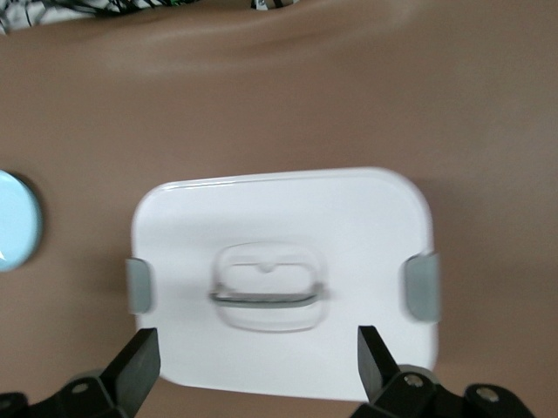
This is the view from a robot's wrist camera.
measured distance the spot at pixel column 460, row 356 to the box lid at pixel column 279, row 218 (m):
0.333
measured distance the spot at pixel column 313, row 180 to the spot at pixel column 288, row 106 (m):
0.205
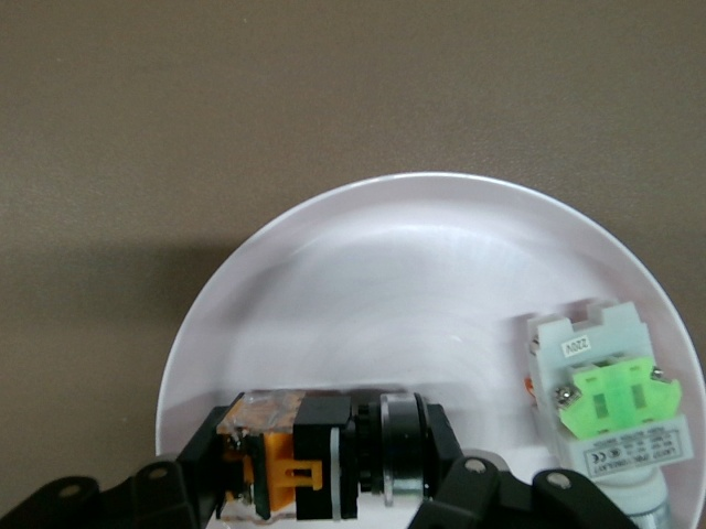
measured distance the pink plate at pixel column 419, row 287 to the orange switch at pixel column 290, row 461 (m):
0.071
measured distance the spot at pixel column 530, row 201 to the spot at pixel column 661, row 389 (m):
0.069
